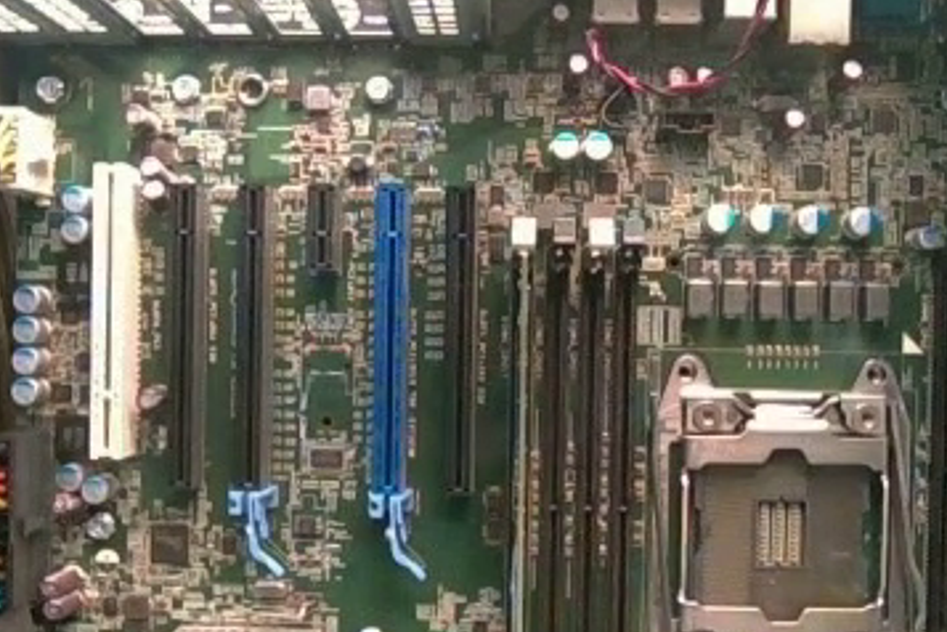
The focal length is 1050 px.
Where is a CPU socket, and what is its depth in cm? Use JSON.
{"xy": [783, 572], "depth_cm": 30.9}
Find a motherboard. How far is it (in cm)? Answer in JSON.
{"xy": [476, 383], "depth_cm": 31.4}
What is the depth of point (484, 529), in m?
0.315
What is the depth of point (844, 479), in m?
0.309
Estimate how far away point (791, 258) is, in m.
0.311
